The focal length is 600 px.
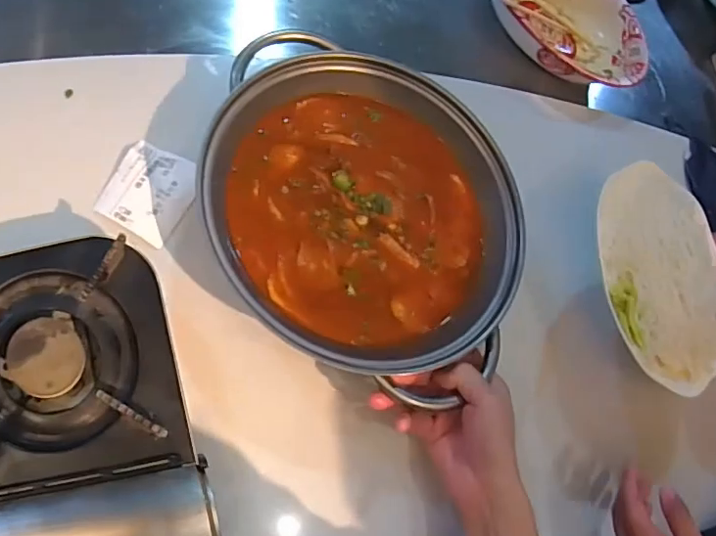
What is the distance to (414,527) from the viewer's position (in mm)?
450

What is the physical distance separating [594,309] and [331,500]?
12.55 inches

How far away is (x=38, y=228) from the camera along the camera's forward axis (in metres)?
0.423

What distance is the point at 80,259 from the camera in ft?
1.250

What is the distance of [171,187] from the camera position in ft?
1.510

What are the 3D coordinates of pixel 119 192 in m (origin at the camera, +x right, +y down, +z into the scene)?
(-0.183, -0.063, 0.444)

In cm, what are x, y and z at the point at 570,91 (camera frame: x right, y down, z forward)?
(27.5, -22.4, 70.3)

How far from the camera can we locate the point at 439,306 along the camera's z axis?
1.556 ft

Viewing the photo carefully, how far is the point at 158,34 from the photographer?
1.771 feet

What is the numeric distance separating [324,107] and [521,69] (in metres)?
0.315

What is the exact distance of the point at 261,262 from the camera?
434mm

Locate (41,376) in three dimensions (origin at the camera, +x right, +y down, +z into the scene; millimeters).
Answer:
(-196, 65, 333)

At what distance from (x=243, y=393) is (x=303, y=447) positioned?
62 millimetres

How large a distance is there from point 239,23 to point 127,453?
430 mm

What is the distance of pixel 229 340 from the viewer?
449 millimetres

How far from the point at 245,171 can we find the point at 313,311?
12.0 cm

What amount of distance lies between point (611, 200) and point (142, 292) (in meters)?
0.385

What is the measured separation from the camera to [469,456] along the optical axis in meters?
0.413
